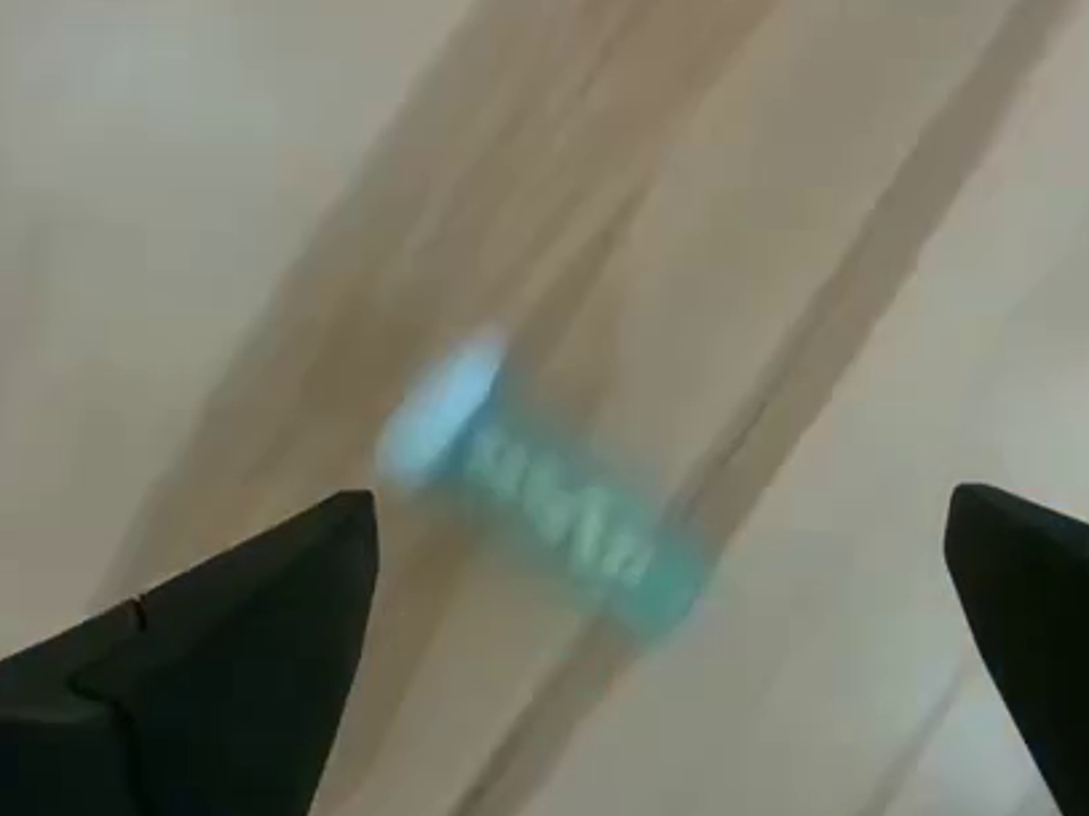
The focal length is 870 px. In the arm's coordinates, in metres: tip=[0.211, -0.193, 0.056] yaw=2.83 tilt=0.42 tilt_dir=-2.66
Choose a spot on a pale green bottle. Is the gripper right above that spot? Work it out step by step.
Pale green bottle: at (541, 488)
Going straight down, the gripper lands at: (537, 456)
Offset right in the picture: about 0.001 m
Offset up in the picture: about -0.006 m
Picture right, in the arm's axes = (cos(yaw), sin(yaw)) = (cos(2.83), sin(2.83)) = (-0.952, 0.307)
Picture up, in the arm's axes = (-sin(yaw), cos(yaw)) = (-0.307, -0.952)
Move = offset right * picture right + offset up * picture up = 0.001 * (-0.952, 0.307) + (-0.006) * (-0.307, -0.952) = (0.001, 0.006) m
Target = tip + move = (0.211, -0.193) + (0.001, 0.006) = (0.212, -0.187) m
Length of the move = sqrt(0.001^2 + 0.006^2) = 0.006 m
Lined up (within 0.02 m)? 0.006 < 0.02, so yes
